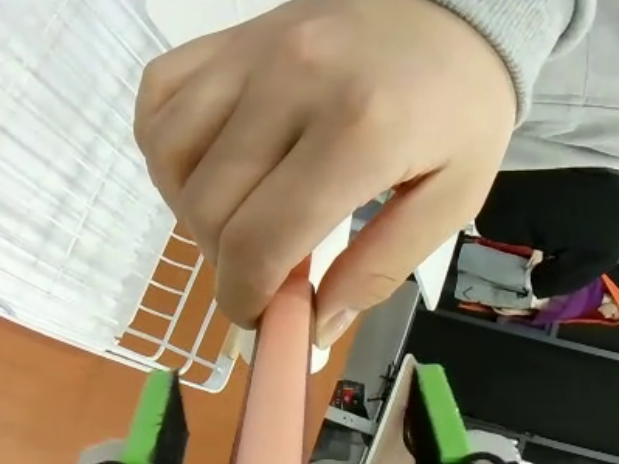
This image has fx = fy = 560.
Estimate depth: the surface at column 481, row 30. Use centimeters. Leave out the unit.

17.7

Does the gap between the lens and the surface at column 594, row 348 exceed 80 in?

Yes.

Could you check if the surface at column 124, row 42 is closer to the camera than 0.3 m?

No.

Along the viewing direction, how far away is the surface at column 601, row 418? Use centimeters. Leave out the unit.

419.1

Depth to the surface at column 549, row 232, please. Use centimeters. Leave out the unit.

220.8

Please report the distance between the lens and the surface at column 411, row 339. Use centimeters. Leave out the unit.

503.2

